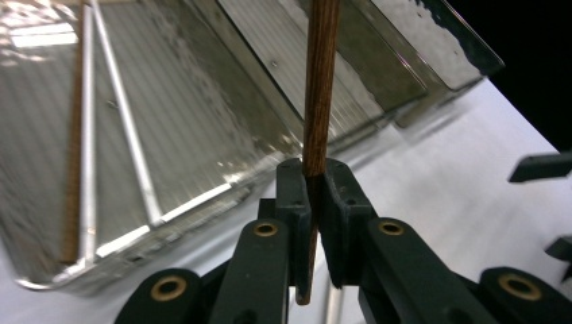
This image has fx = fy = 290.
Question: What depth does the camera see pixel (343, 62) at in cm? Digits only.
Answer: 36.6

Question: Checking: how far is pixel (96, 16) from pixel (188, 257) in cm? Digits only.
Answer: 24.3

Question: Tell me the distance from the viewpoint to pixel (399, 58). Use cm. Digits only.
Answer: 31.0

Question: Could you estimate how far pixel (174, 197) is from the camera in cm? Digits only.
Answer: 22.5

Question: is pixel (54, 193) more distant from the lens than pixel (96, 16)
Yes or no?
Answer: No

